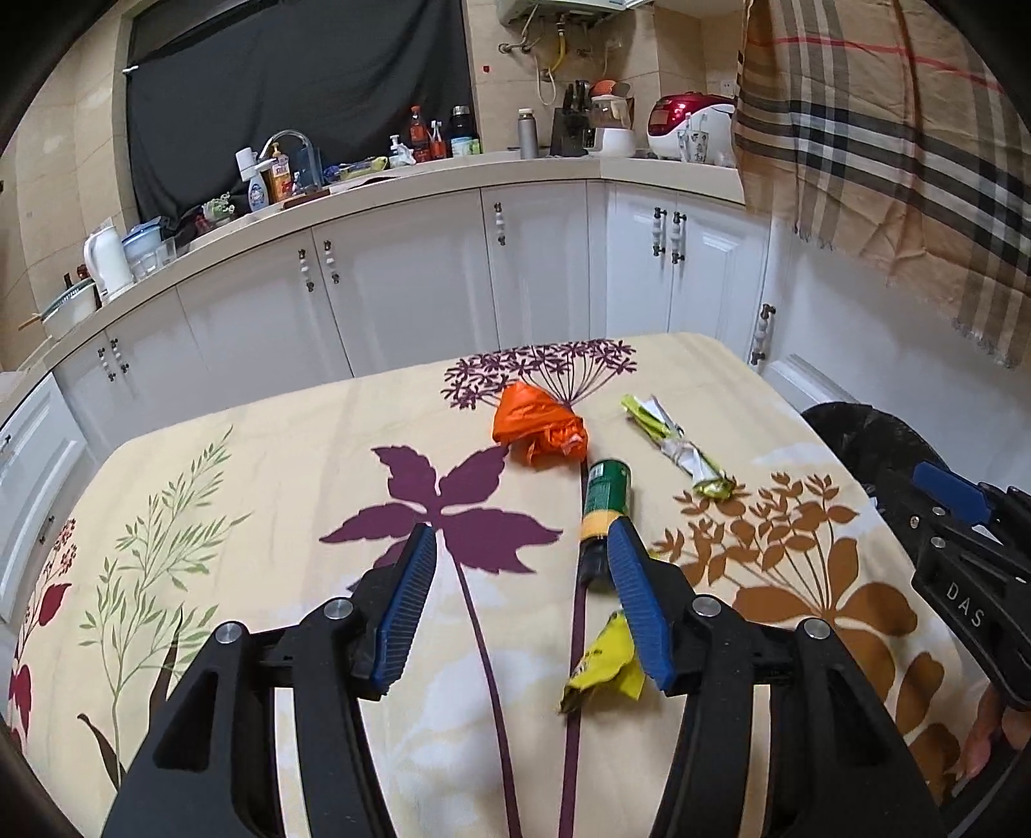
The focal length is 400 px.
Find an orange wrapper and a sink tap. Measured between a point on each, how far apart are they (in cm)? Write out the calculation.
Orange wrapper: at (528, 414), depth: about 22.7 cm
Sink tap: at (288, 132), depth: about 84.6 cm
Gap across the image: about 124.9 cm
Depth gap = 84.6 - 22.7 = 61.9 cm
Straight-line distance = sqrt(gap across the image^2 + depth gap^2) = sqrt(124.9^2 + 61.9^2) = 139.4 cm
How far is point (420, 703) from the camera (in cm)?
13.5
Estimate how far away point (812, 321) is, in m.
0.480
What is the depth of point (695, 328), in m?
0.783
